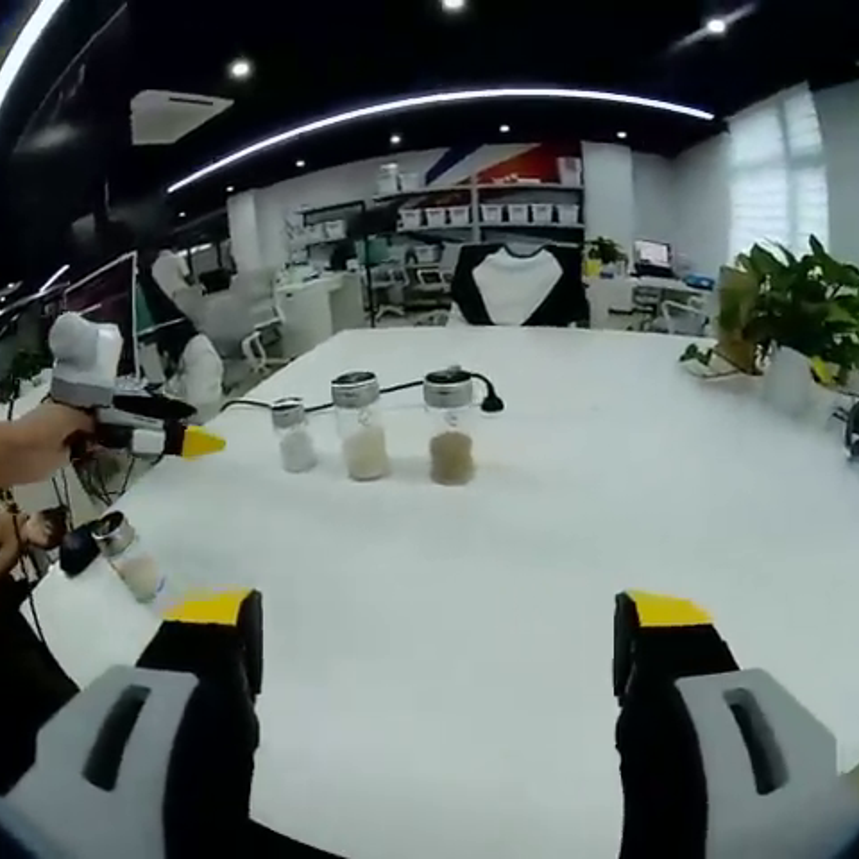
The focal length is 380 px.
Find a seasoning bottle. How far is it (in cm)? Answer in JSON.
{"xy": [357, 392], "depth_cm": 40.3}
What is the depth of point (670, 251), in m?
2.499
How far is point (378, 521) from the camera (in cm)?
38.5
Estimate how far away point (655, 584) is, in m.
0.272
